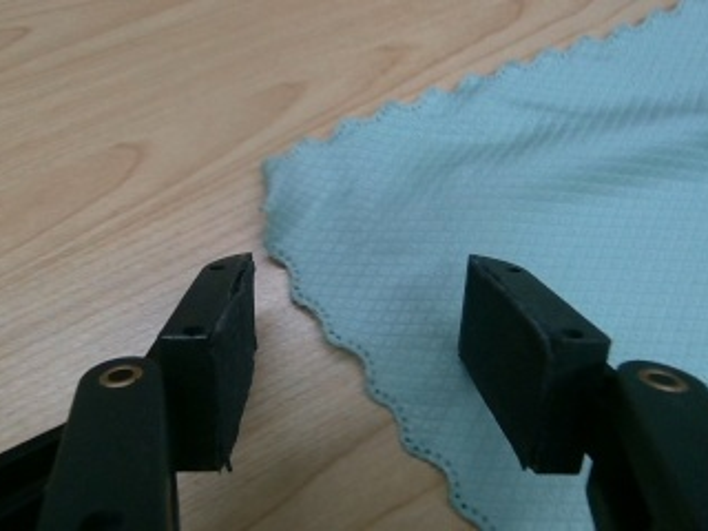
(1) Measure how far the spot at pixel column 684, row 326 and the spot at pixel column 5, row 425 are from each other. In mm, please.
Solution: 157 mm
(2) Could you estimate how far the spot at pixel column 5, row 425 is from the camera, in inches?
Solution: 3.8 in
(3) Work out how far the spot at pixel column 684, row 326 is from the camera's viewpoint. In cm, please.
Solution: 12.1 cm
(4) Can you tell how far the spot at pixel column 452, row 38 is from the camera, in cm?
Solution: 15.7 cm
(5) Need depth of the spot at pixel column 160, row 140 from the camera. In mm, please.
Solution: 132 mm
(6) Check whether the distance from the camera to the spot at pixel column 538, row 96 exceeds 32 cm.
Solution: no
